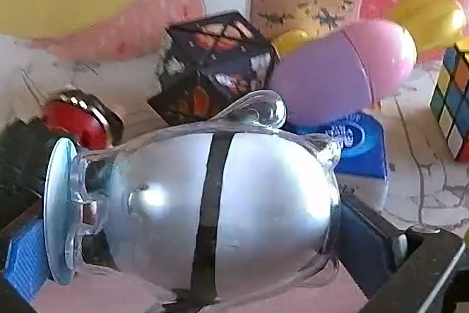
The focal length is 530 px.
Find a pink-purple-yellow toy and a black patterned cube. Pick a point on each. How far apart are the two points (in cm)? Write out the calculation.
Pink-purple-yellow toy: pixel (369, 51), depth ≈ 21.9 cm
Black patterned cube: pixel (213, 66), depth ≈ 23.2 cm
Offset across the image ≈ 6.7 cm
Depth offset = 23.2 - 21.9 = 1.3 cm
Distance = √(offset across the image² + depth offset²) = √(6.7² + 1.3²) = 6.8 cm
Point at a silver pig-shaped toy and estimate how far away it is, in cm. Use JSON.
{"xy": [207, 200], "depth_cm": 11.5}
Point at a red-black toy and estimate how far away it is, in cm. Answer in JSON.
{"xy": [80, 123], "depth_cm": 22.1}
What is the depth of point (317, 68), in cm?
22.4
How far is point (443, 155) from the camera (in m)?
0.266
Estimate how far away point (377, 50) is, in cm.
21.8
